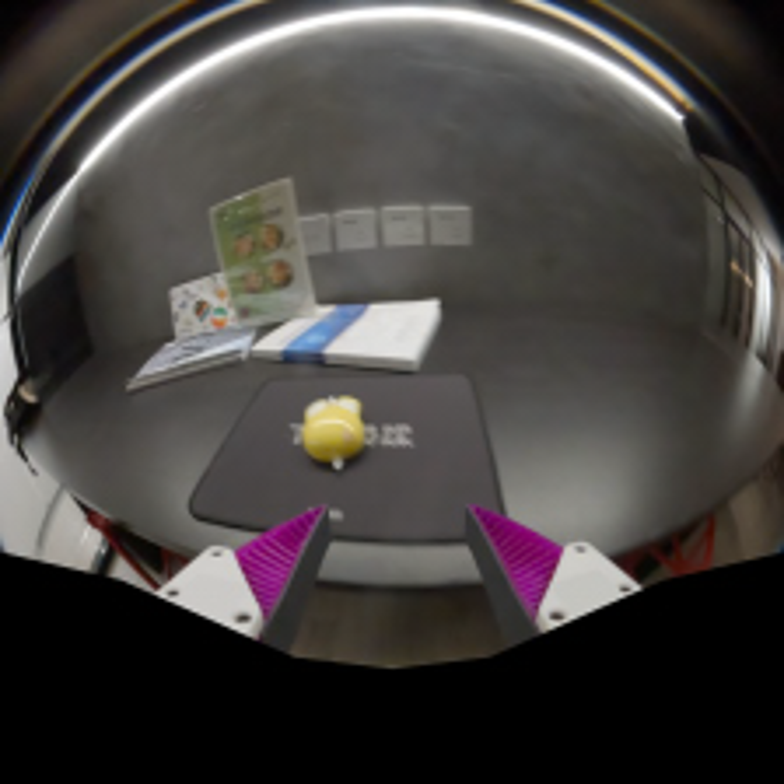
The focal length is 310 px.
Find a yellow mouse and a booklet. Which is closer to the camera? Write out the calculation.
Yellow mouse: pixel (334, 432), depth ≈ 27.8 cm
Booklet: pixel (260, 250), depth ≈ 56.0 cm
Comparison: 27.8 < 56.0
Closer: yellow mouse
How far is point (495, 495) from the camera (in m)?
0.24
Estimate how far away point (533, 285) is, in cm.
64.2
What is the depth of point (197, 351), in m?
0.56
